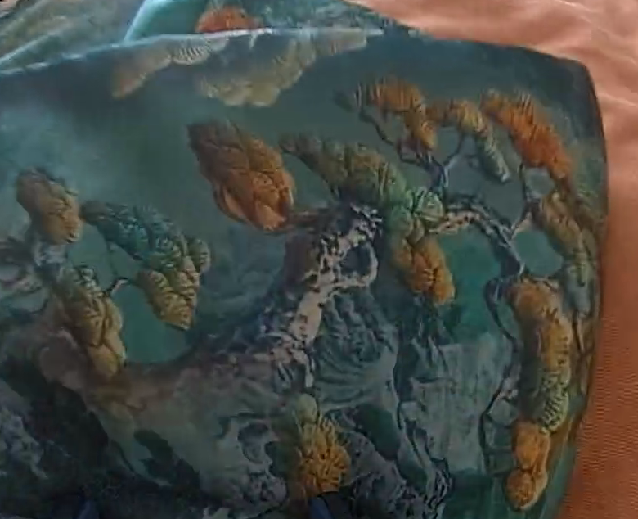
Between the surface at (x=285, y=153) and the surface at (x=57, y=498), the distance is 100 mm.
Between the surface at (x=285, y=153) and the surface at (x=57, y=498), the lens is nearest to the surface at (x=57, y=498).
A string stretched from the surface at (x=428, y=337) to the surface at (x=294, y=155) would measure 55 mm.
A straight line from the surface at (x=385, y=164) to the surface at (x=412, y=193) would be 10 mm long.
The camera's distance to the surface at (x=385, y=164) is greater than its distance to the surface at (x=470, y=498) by 26 mm.
